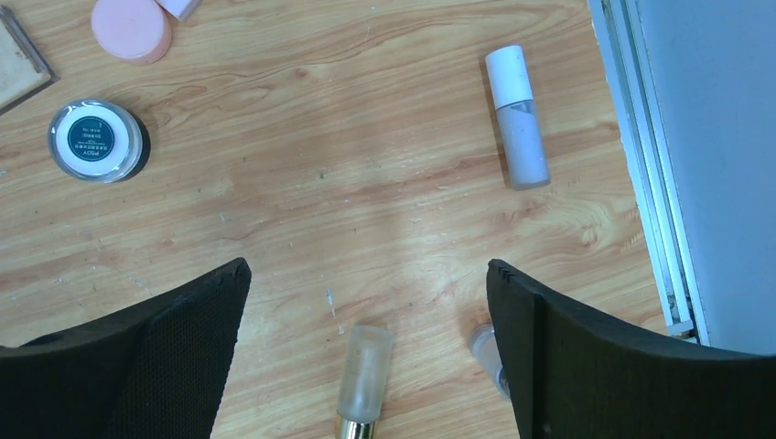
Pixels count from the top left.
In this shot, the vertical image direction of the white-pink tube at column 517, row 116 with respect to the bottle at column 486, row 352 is up.
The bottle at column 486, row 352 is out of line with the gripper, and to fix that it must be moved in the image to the left.
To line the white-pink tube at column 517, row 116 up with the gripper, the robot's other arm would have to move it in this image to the left.
